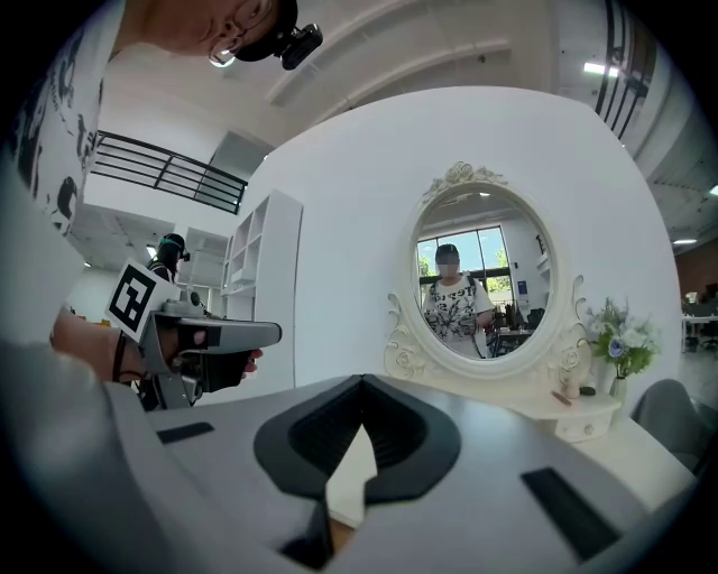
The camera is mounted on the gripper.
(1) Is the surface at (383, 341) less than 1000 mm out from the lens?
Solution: yes
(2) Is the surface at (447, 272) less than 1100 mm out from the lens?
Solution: yes
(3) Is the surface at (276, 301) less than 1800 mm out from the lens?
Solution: yes
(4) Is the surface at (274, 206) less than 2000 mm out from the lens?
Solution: yes
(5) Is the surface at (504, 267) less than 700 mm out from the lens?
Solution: yes
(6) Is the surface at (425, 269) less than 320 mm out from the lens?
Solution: no
